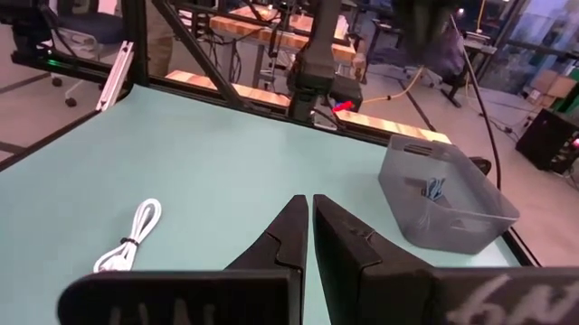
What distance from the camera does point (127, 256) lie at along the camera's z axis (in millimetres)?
304

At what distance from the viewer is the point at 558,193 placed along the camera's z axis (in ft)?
8.177

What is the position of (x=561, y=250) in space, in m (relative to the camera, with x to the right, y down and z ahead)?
(1.724, 0.560, 1.839)

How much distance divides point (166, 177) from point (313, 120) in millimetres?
341

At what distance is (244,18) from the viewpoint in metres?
1.609

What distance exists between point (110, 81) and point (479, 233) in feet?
2.216

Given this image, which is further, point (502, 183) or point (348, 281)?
point (502, 183)

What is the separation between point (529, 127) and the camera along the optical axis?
9.815 feet

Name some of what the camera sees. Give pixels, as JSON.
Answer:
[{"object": "grey bin", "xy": [445, 203]}]

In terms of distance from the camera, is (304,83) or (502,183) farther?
(502,183)

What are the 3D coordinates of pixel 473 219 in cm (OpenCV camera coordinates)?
(24.1, 7.5, 37.8)

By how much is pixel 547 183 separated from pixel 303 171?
3.106m

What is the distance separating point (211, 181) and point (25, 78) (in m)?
2.721

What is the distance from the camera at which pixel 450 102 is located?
408.3cm

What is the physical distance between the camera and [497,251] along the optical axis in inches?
17.37

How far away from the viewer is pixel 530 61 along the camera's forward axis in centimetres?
417.1

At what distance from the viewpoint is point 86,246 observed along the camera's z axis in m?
0.314

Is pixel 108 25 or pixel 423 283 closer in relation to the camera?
pixel 423 283
